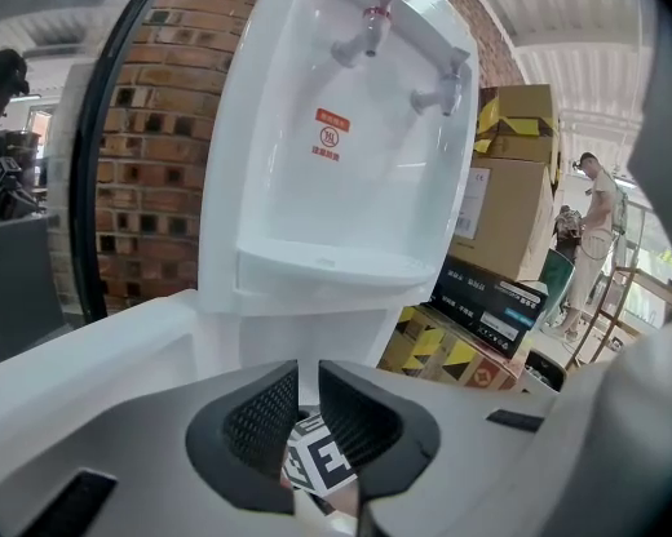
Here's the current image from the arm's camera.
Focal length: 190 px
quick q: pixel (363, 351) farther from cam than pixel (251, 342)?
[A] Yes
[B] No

A

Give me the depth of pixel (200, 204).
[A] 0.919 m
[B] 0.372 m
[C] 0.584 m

B

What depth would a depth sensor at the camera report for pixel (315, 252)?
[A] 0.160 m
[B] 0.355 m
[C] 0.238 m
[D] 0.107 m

A

